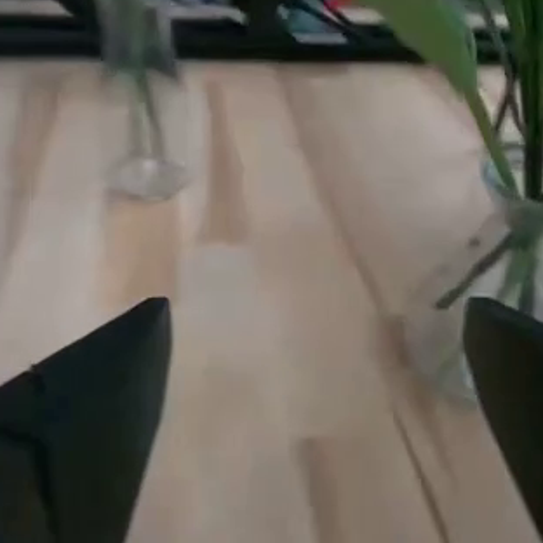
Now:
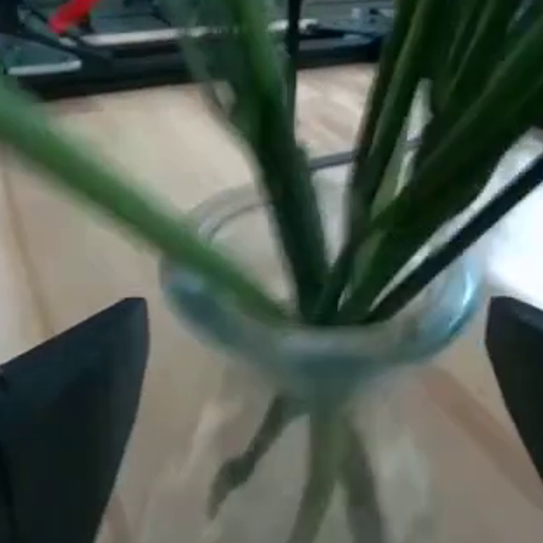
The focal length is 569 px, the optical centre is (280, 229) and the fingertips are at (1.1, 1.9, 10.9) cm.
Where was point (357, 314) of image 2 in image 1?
out of view
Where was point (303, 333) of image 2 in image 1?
[528, 200]
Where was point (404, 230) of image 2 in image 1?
out of view
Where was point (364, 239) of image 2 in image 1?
out of view
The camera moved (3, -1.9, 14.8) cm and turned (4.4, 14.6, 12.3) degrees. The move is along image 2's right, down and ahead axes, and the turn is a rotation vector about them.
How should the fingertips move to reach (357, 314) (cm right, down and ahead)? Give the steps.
In image 1: out of view, so can't triangulate
Depth by eye: about 10.2 cm
Right of the camera = (x - centre x) * depth / focal length = (357 - 280) * 10.2 / 569 = 1.4 cm
Down from the camera = (y - centre y) * depth / focal length = (314 - 229) * 10.2 / 569 = 1.5 cm
Offset = (right, down, depth) - fingertips = (1.4, 1.5, 10.2) - (1.1, 1.9, 10.9) = (0.3, -0.4, -0.7) cm
Between the fingers? yes
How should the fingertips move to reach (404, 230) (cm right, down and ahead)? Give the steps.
In image 1: out of view, so can't triangulate
Depth by eye: about 9.0 cm
Right of the camera = (x - centre x) * depth / focal length = (404 - 280) * 9.0 / 569 = 2.0 cm
Down from the camera = (y - centre y) * depth / focal length = (230 - 229) * 9.0 / 569 = 0.0 cm
Offset = (right, down, depth) - fingertips = (2.0, 0.0, 9.0) - (1.1, 1.9, 10.9) = (0.9, -1.9, -1.9) cm
Between the fingers? no
